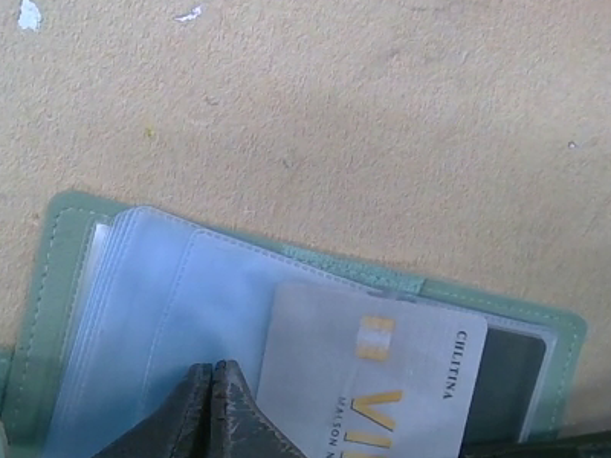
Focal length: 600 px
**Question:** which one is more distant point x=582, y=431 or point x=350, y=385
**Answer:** Point x=582, y=431 lies farther out.

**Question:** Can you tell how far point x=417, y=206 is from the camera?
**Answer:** Depth: 169 millimetres.

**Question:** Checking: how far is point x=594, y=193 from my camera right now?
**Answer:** Looks like 190 millimetres.

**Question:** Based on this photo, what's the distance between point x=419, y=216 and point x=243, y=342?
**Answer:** Straight line: 61 millimetres.

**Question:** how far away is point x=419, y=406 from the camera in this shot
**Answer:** 163 millimetres.

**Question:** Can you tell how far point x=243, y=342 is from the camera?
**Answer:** Close to 149 millimetres.

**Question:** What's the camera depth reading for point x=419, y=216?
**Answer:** 170 millimetres.

